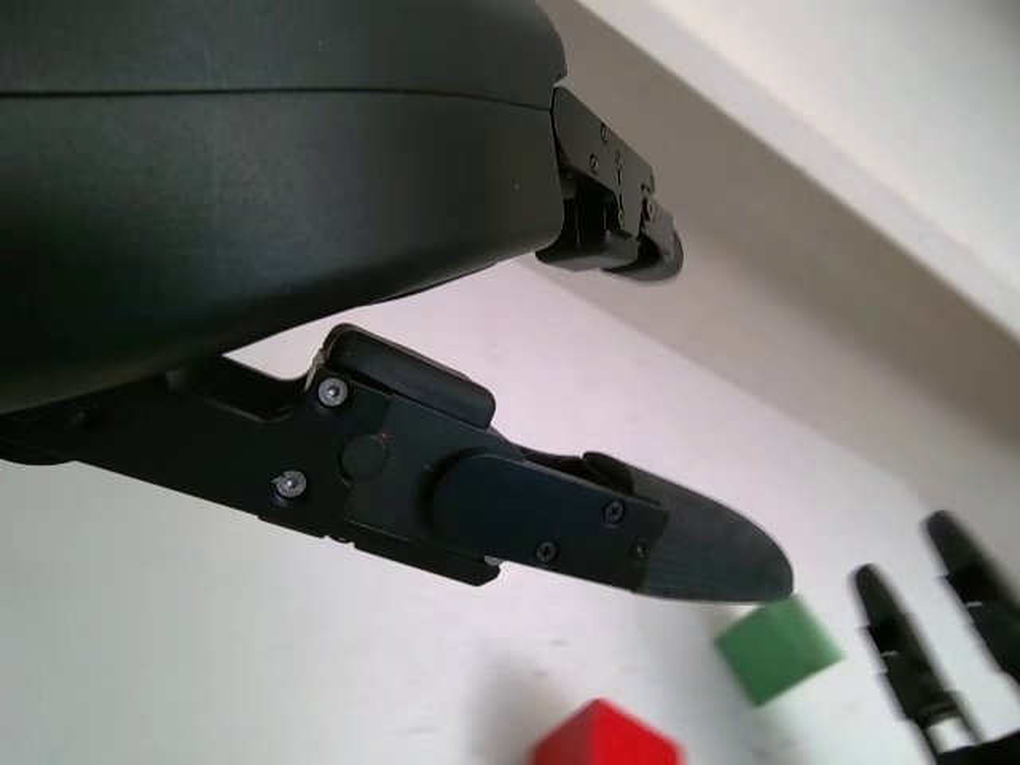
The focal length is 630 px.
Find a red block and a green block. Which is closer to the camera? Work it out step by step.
Red block: at (608, 740), depth ≈ 22.9 cm
Green block: at (776, 651), depth ≈ 34.4 cm
Compare the depths: 22.9 < 34.4
Answer: red block
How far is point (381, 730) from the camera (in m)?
0.235
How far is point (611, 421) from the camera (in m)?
0.453
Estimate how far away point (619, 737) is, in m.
0.232
